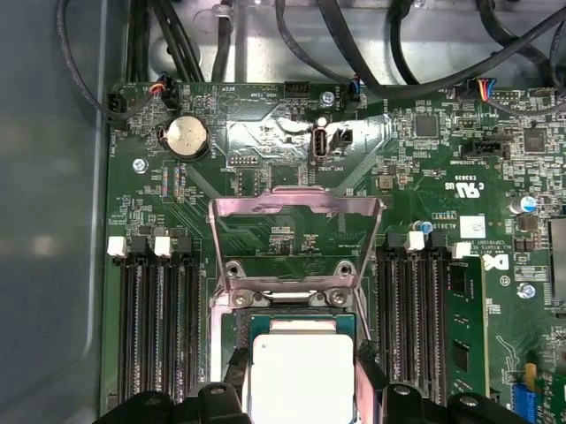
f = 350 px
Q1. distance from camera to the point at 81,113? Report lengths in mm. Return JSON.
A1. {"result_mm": 155}

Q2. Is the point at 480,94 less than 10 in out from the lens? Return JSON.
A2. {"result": true}

